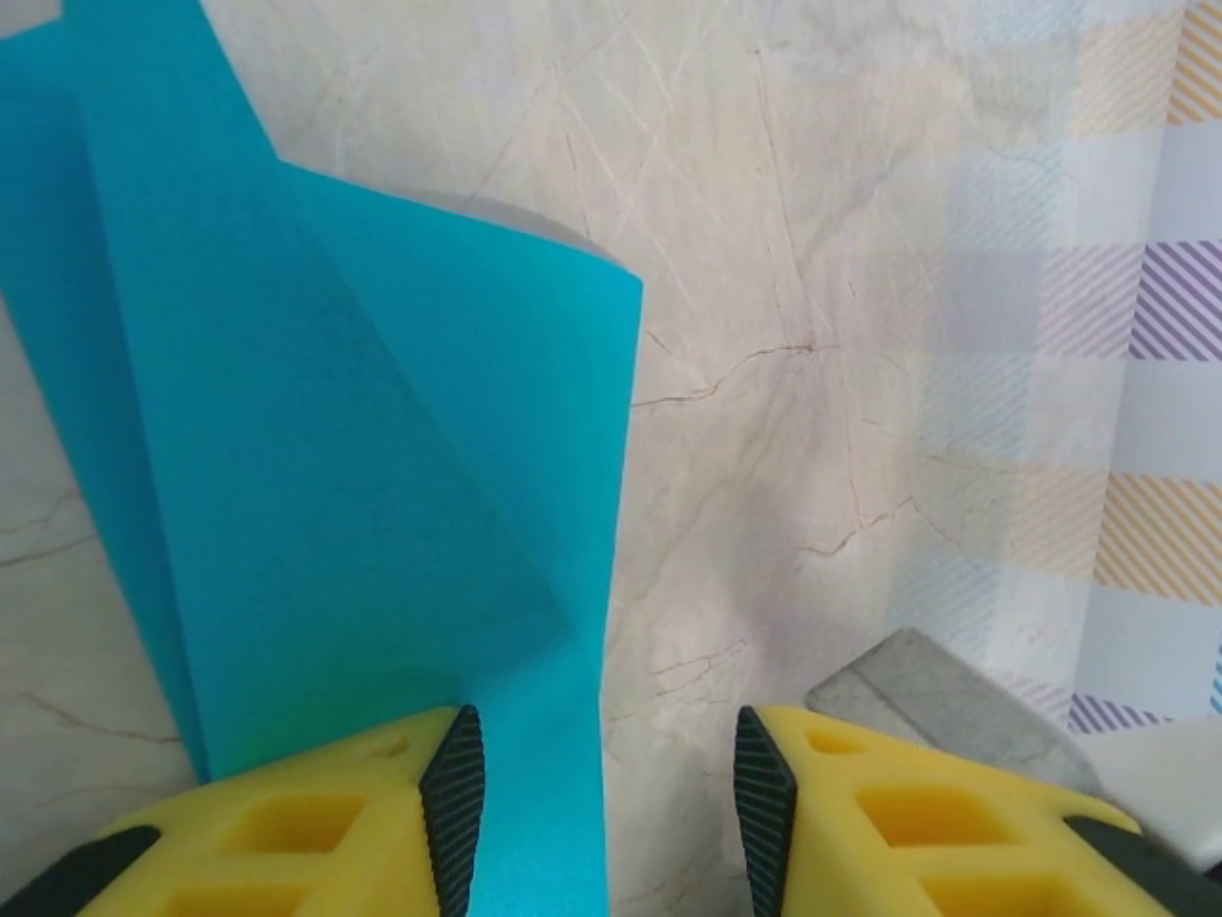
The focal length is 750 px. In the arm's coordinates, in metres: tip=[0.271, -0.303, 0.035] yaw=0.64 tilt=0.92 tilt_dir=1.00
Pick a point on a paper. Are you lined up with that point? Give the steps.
Paper: at (337, 400)
Going straight down, the gripper lands at: (519, 707)
Gap right in the picture ≈ -0.025 m
Gap up in the picture ≈ 0.044 m
Picture right, in the arm's axes = (cos(yaw), sin(yaw)) = (cos(0.64), sin(0.64)) = (0.802, 0.597)
Picture up, in the arm's axes = (-sin(yaw), cos(yaw)) = (-0.597, 0.802)
Move = gap right × picture right + gap up × picture up = -0.025 × (0.802, 0.597) + 0.044 × (-0.597, 0.802) = (-0.046, 0.020) m
Goal = tip + move = (0.271, -0.303) + (-0.046, 0.020) = (0.225, -0.283) m
Length of the move = √((-0.046)² + 0.020²) = 0.050 m
Lined up (within 0.02 m)? 0.050 ≥ 0.02, so no
